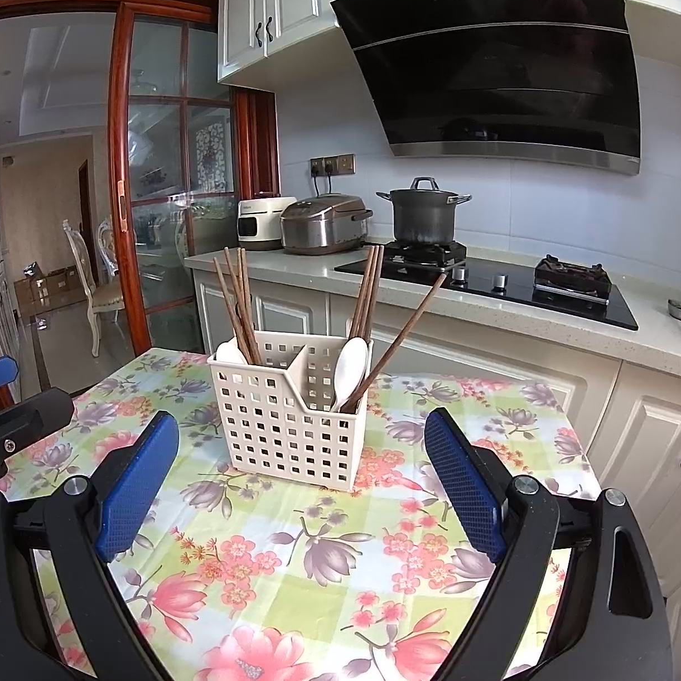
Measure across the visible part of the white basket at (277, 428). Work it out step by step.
True size ~ 16.0 cm
Opposite edges: (279, 477), (291, 333)
Apparent size = sqrt((291 - 279)**2 + (477 - 333)**2) = 144 px
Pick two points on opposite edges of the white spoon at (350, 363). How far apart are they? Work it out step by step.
True size ~ 6.4 cm
Opposite edges: (344, 403), (355, 337)
Apparent size = sqrt((355 - 344)**2 + (403 - 337)**2) = 67 px
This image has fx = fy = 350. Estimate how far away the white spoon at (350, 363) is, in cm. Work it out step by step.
Distance = focal length * true size / apparent size = 350 * 6.4 / 67 = 33.4 cm
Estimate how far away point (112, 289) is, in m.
2.559
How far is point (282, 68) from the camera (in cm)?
119.2
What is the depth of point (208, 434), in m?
0.443
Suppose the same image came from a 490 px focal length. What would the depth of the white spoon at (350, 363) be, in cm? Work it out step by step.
Distance = focal length * true size / apparent size = 490 * 6.4 / 67 = 46.8 cm
